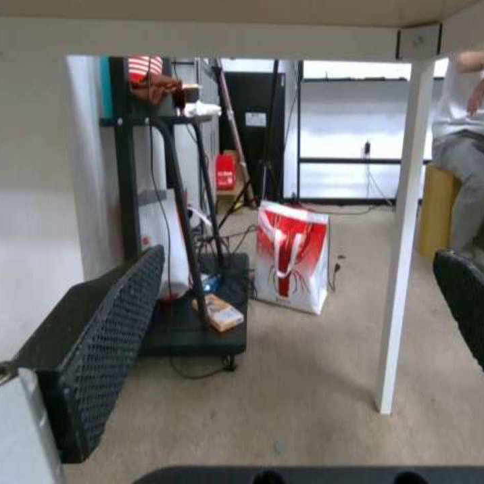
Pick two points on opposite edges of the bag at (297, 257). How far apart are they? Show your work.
True size ≈ 29.5 cm
Edges: (256, 255), (328, 259)
Apparent size = sqrt((328 - 256)^2 + (259 - 255)^2) = 72 px
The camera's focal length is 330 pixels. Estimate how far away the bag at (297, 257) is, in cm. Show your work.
Distance from the camera = focal length * true size / apparent size = 330 * 29.5 / 72 = 135.2 cm
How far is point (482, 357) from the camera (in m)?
0.098
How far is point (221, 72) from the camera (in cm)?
255.5
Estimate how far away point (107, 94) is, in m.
0.932
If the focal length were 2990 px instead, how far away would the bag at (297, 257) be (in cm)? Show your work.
Distance from the camera = focal length * true size / apparent size = 2990 * 29.5 / 72 = 1225.1 cm
